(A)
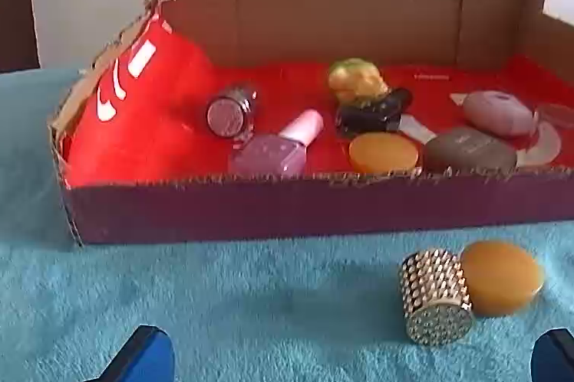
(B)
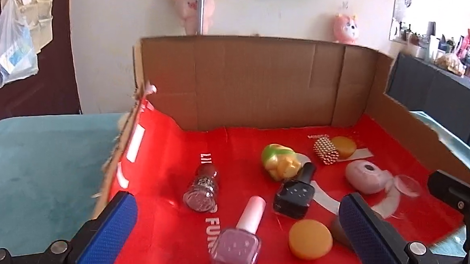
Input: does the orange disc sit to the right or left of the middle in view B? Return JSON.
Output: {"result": "right"}
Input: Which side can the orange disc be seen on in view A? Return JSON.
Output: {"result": "right"}
